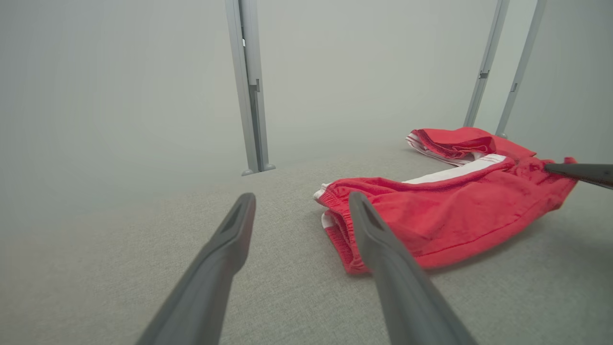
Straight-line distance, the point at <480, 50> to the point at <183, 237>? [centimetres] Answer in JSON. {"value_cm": 123.8}
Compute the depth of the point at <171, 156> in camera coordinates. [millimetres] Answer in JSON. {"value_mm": 622}
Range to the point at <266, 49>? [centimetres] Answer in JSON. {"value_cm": 61.5}
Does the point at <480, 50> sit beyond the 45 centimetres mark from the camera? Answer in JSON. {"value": true}
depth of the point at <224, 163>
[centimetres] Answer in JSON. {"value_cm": 69.7}
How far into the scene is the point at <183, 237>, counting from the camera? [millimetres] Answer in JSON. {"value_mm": 266}
